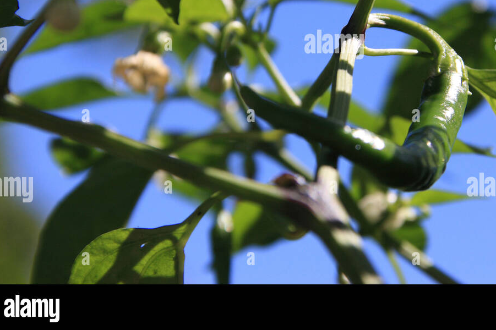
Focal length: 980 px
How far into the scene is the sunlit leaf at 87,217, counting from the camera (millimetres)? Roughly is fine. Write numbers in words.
Two hundred eighty millimetres
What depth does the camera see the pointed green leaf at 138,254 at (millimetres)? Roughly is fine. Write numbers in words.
Two hundred thirty-seven millimetres
